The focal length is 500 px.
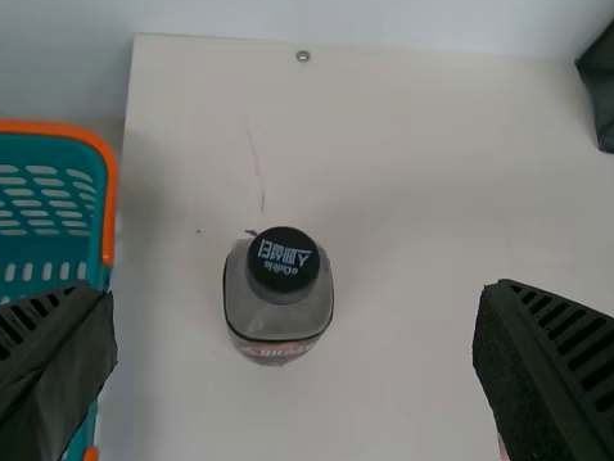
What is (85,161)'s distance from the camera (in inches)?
16.72

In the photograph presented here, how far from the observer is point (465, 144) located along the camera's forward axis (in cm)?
50.7

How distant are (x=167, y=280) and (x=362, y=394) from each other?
0.19 meters

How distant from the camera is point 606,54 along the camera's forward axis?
514 mm

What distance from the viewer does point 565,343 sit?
0.09 metres

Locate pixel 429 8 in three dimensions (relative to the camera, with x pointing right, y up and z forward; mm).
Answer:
(121, 219, 496)

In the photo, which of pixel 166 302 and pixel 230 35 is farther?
pixel 230 35

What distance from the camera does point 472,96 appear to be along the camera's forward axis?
0.53 meters

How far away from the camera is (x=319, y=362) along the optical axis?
406 mm

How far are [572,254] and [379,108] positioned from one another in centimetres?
23.8

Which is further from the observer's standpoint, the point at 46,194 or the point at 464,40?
the point at 464,40

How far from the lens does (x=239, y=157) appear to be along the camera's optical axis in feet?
1.55

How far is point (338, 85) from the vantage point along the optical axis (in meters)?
0.52

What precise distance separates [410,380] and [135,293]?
0.778 feet

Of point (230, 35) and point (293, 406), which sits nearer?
point (293, 406)

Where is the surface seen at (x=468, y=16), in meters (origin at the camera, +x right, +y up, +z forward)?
(0.163, 0.217, 0.506)

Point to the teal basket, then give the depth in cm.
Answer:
[109, 200], 37.4 cm

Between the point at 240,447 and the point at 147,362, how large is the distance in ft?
0.32
